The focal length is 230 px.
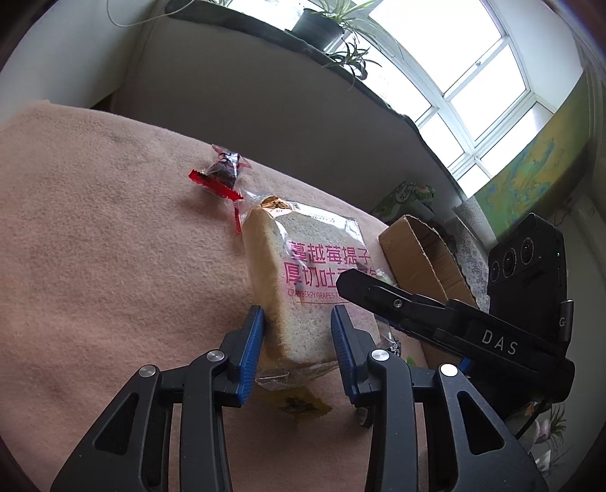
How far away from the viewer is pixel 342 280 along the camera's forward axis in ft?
0.435

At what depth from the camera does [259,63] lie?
1.544 ft

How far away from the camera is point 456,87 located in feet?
3.680

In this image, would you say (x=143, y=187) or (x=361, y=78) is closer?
(x=143, y=187)

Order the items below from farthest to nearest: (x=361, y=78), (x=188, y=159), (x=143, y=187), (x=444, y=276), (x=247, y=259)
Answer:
(x=361, y=78) → (x=444, y=276) → (x=188, y=159) → (x=143, y=187) → (x=247, y=259)

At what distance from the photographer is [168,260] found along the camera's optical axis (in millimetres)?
152

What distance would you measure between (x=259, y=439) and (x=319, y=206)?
0.280m

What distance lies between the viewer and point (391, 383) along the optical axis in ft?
0.205

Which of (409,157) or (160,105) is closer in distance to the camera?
(160,105)

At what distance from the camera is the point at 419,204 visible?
0.880 m

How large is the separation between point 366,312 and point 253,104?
0.656 meters

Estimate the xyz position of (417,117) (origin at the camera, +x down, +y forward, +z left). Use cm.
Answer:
(-102.4, 139.0, -90.2)

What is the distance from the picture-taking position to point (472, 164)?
1.666 m

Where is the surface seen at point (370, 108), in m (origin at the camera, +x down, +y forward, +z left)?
(-0.467, 0.625, -0.234)

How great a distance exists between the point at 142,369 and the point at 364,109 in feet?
2.629

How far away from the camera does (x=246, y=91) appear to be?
0.534 meters

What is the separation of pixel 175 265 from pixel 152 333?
54 mm

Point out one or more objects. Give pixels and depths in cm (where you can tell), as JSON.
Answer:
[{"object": "dark round snack", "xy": [224, 170], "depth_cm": 19.9}, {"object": "pink blanket", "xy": [95, 227]}, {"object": "open cardboard box", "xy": [417, 257], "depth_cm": 29.4}]
